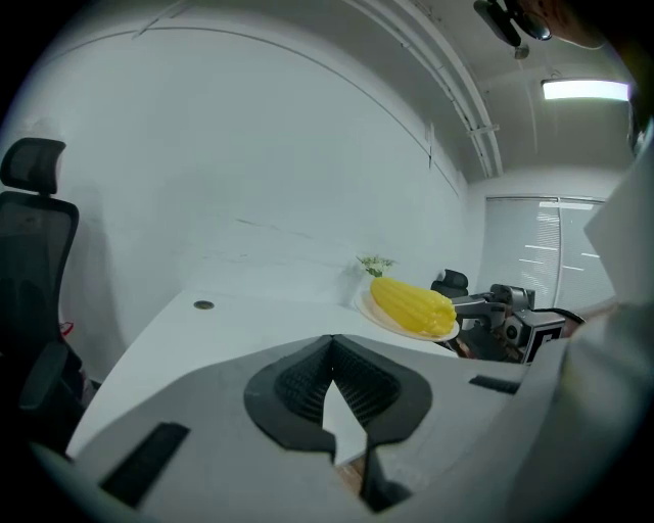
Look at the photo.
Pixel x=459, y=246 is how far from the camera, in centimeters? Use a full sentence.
The distance between the lens and pixel x=459, y=246 is 179.3 centimeters.
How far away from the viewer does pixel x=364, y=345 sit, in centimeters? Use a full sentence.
From the lens, pixel x=364, y=345 is about 8.9 centimeters away.
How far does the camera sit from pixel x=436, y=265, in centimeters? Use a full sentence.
Pixel x=436, y=265 has a depth from the camera of 144.2 centimeters.
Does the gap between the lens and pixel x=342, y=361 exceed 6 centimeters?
Yes
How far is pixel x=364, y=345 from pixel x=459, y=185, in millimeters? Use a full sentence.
The distance of pixel x=364, y=345 from pixel x=459, y=185 is about 2672 millimeters.
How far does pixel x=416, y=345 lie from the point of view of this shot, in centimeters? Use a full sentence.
From where the picture was taken, pixel x=416, y=345 is about 48.0 centimeters away.
